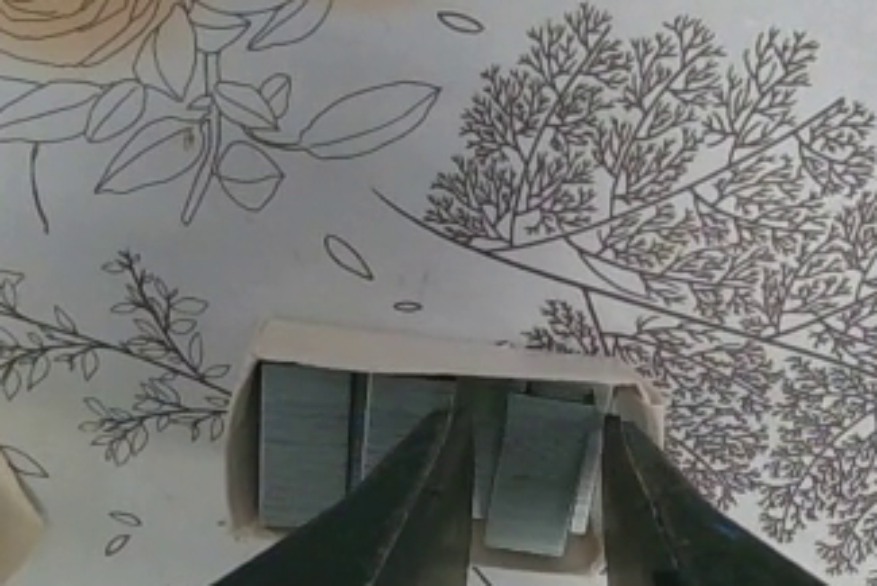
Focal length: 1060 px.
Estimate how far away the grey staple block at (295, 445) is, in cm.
16.7
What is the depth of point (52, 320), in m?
0.15
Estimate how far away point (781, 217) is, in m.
0.15
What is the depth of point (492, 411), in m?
0.16
